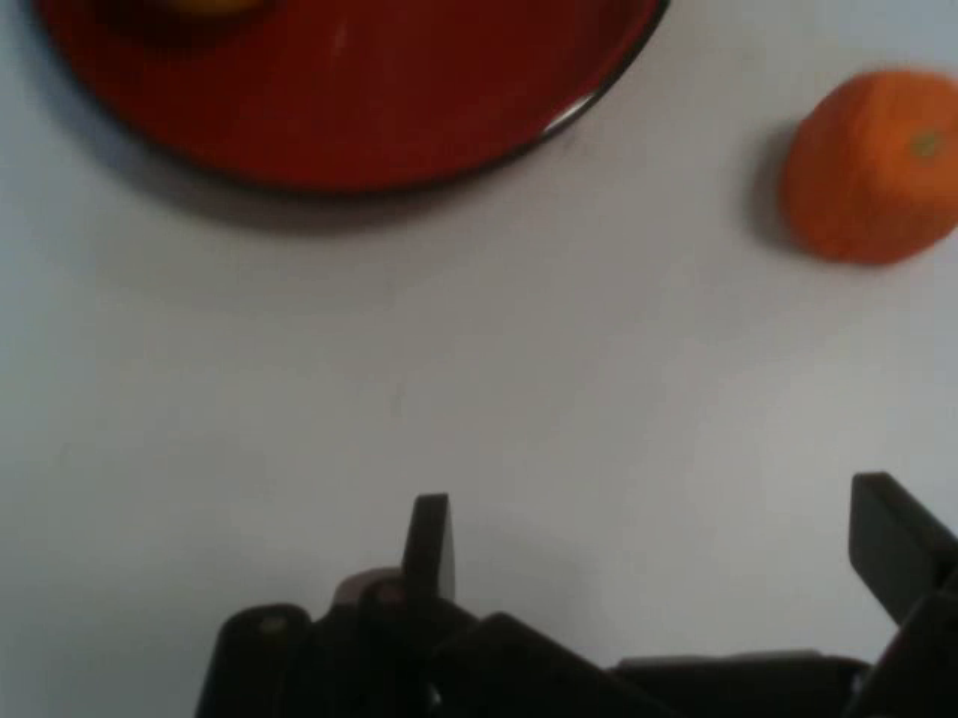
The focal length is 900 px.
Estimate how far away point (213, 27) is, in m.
0.326
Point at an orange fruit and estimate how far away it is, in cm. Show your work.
Location: (873, 166)
Opposite edges: (867, 72), (867, 264)
Size in pixels = 264 - 72 = 192 px
Real size: about 6.6 cm
Distance from the camera = focal length * real size / size in pixels = 900 * 6.6 / 192 = 30.9 cm
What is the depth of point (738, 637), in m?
0.303
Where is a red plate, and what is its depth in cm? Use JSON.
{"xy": [374, 89], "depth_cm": 32.4}
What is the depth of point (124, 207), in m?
0.322
